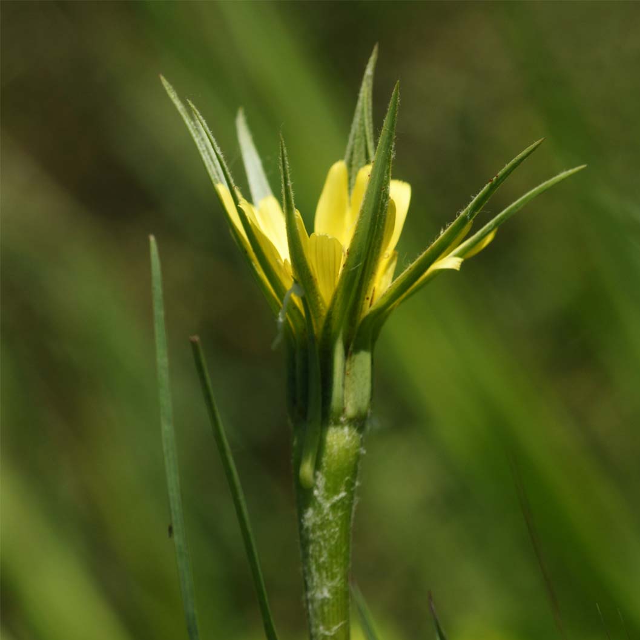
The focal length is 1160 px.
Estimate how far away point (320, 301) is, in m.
0.13
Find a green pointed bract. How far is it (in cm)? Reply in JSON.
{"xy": [366, 234], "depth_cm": 12.7}
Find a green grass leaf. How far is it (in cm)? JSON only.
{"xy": [244, 533], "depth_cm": 11.8}
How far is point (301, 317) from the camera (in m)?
0.14
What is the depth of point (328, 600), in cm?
13.2
